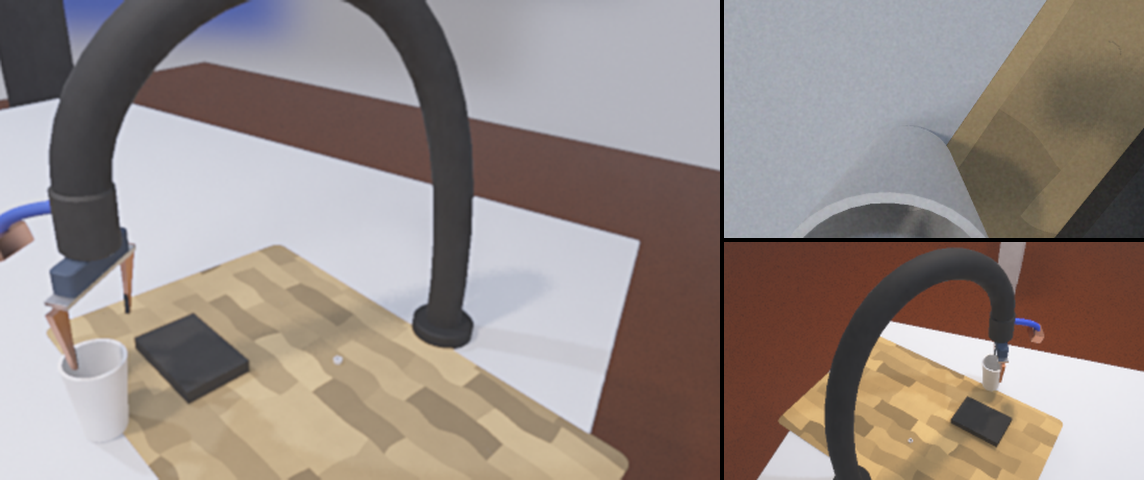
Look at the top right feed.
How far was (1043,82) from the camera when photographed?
0.201 metres

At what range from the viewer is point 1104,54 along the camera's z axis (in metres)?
0.198

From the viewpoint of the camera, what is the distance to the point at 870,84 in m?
0.204

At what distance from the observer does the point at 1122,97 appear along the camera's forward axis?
0.203 metres

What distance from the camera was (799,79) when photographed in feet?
0.665
